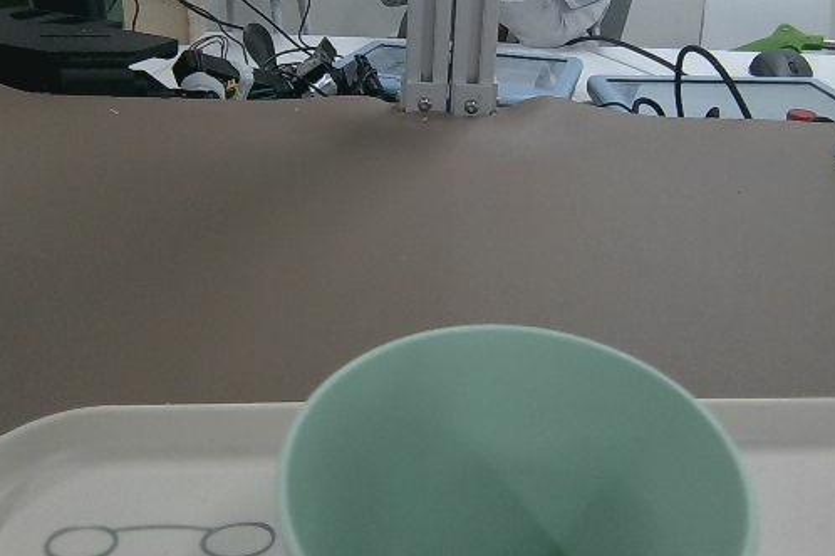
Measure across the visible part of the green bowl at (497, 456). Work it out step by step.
Physical size ≈ 7.4 cm
Edge pixels: (282, 455), (738, 455)
Apparent size = 738 - 282 = 456 px
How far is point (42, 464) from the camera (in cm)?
22.8
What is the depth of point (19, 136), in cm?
48.2
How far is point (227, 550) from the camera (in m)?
0.207
